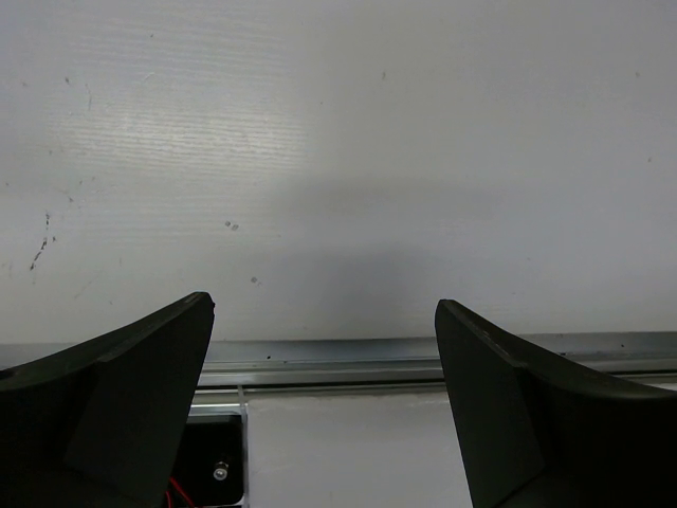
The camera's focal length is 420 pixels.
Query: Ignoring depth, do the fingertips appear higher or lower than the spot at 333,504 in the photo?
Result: higher
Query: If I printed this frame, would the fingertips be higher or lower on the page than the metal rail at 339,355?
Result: higher
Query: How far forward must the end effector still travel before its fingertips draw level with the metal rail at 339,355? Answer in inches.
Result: 2.3 in
